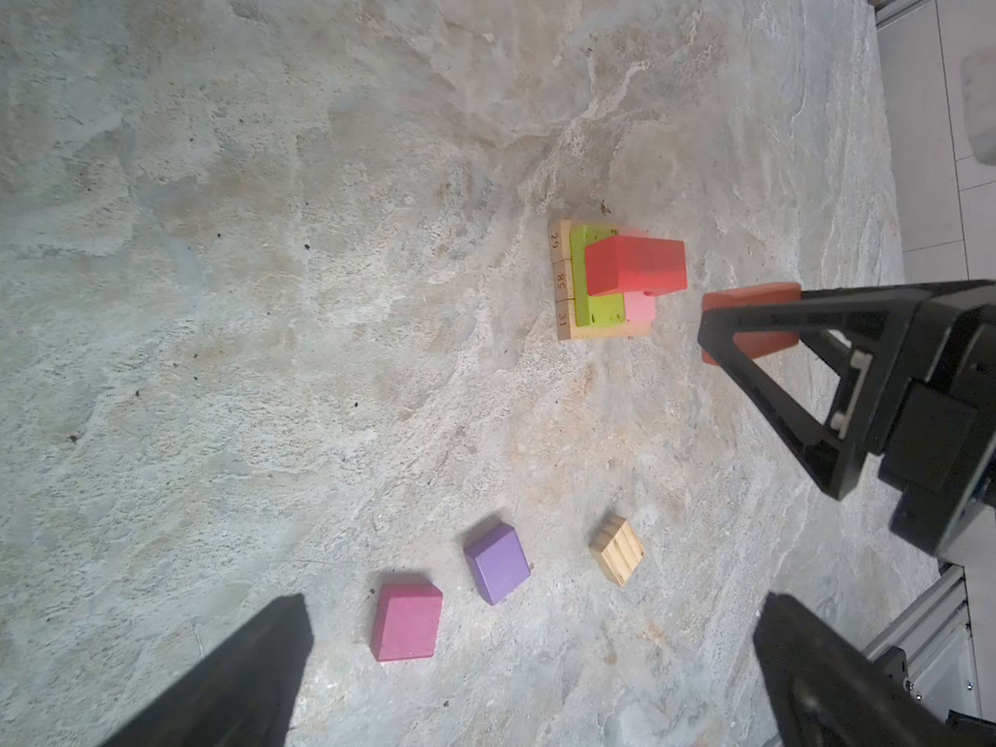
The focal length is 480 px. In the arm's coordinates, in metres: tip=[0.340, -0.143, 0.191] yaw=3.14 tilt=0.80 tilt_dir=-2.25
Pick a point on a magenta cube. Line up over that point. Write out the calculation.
Magenta cube: pixel (411, 605)
Spot straight below the gripper: (334, 495)
Gap right in the picture: about 0.037 m
Gap up in the picture: about -0.053 m
Picture right, in the arm's axes = (cos(yaw), sin(yaw)) = (cos(3.14), sin(3.14)) = (-1.000, 0.002)
Picture up, in the arm's axes = (-sin(yaw), cos(yaw)) = (-0.002, -1.000)
Move = gap right * picture right + gap up * picture up = 0.037 * (-1.000, 0.002) + (-0.053) * (-0.002, -1.000) = (-0.037, 0.053) m
New position = tip + move = (0.340, -0.143) + (-0.037, 0.053) = (0.303, -0.090) m
Length of the move = sqrt((-0.037)^2 + 0.053^2) = 0.065 m
Lined up before moving (within 0.02 m)? 0.065 >= 0.02, so no
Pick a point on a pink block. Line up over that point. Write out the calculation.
Pink block: pixel (641, 305)
Spot straight below the gripper: (334, 495)
Gap right in the picture: about 0.186 m
Gap up in the picture: about 0.105 m
Picture right, in the arm's axes = (cos(yaw), sin(yaw)) = (cos(3.14), sin(3.14)) = (-1.000, 0.002)
Picture up, in the arm's axes = (-sin(yaw), cos(yaw)) = (-0.002, -1.000)
Move = gap right * picture right + gap up * picture up = 0.186 * (-1.000, 0.002) + 0.105 * (-0.002, -1.000) = (-0.186, -0.105) m
New position = tip + move = (0.340, -0.143) + (-0.186, -0.105) = (0.154, -0.248) m
Length of the move = sqrt((-0.186)^2 + (-0.105)^2) = 0.214 m
Lined up before moving (within 0.02 m)? 0.214 >= 0.02, so no
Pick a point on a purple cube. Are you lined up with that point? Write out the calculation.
Purple cube: pixel (497, 559)
Spot straight below the gripper: (334, 495)
Gap right in the picture: about 0.088 m
Gap up in the picture: about -0.040 m
Picture right, in the arm's axes = (cos(yaw), sin(yaw)) = (cos(3.14), sin(3.14)) = (-1.000, 0.002)
Picture up, in the arm's axes = (-sin(yaw), cos(yaw)) = (-0.002, -1.000)
Move = gap right * picture right + gap up * picture up = 0.088 * (-1.000, 0.002) + (-0.040) * (-0.002, -1.000) = (-0.088, 0.040) m
New position = tip + move = (0.340, -0.143) + (-0.088, 0.040) = (0.252, -0.103) m
Length of the move = sqrt((-0.088)^2 + 0.040^2) = 0.097 m
Lined up (within 0.02 m)? 0.097 >= 0.02, so no
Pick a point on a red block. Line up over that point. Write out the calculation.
Red block: pixel (632, 263)
Spot straight below the gripper: (334, 495)
Gap right in the picture: about 0.151 m
Gap up in the picture: about 0.121 m
Picture right, in the arm's axes = (cos(yaw), sin(yaw)) = (cos(3.14), sin(3.14)) = (-1.000, 0.002)
Picture up, in the arm's axes = (-sin(yaw), cos(yaw)) = (-0.002, -1.000)
Move = gap right * picture right + gap up * picture up = 0.151 * (-1.000, 0.002) + 0.121 * (-0.002, -1.000) = (-0.151, -0.121) m
New position = tip + move = (0.340, -0.143) + (-0.151, -0.121) = (0.189, -0.264) m
Length of the move = sqrt((-0.151)^2 + (-0.121)^2) = 0.193 m
Lined up before moving (within 0.02 m)? 0.193 >= 0.02, so no
